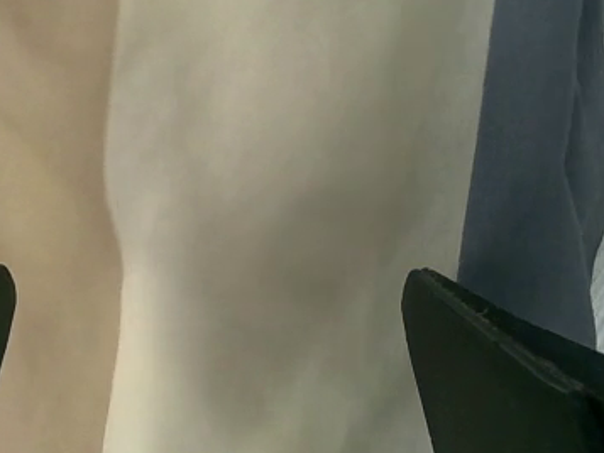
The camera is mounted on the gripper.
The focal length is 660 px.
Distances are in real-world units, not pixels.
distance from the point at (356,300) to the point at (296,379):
3.0 cm
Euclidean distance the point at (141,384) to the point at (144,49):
10.2 cm
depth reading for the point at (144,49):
19.2 cm
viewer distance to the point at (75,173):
20.0 cm
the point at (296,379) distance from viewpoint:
20.2 cm
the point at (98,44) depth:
19.5 cm
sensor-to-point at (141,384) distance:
20.1 cm
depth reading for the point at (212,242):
19.5 cm
